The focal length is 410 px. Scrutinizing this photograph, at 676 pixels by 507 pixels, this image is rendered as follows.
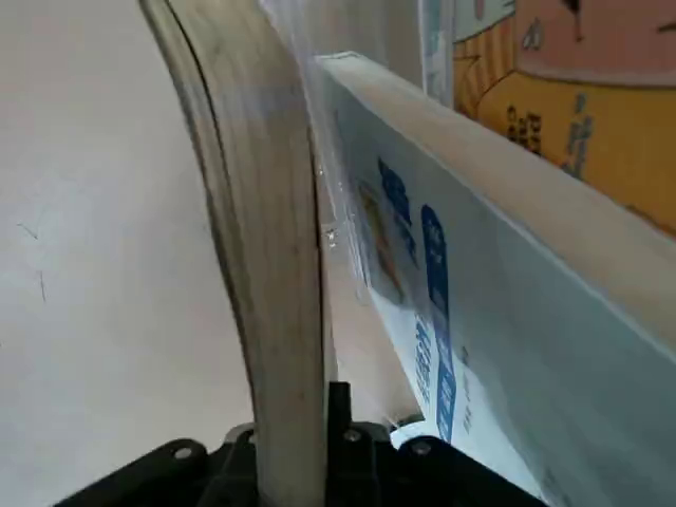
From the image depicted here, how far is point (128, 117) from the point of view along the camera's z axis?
333 mm

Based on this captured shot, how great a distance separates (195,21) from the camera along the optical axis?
7.0cm

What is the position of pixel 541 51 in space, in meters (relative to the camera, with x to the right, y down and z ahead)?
(0.046, -0.047, 0.093)

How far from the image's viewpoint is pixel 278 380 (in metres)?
0.086

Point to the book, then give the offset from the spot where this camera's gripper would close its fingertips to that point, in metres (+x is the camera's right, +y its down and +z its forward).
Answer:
(268, 264), offset (-0.005, -0.053, -0.075)

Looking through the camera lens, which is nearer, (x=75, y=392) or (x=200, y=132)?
(x=200, y=132)

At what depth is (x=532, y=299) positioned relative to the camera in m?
0.088

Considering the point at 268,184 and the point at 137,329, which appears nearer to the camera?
the point at 268,184

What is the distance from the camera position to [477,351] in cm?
13.2

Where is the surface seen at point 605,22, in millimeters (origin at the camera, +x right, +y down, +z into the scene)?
(49, -43, 74)

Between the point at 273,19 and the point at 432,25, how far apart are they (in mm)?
150

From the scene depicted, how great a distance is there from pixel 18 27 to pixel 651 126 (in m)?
0.385

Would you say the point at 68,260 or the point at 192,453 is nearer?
the point at 192,453

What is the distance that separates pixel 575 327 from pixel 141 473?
0.331ft

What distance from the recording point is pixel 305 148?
8.0 centimetres

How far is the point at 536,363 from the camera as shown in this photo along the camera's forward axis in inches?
3.80

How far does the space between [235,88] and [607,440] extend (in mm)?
98

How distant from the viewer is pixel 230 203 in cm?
7.7
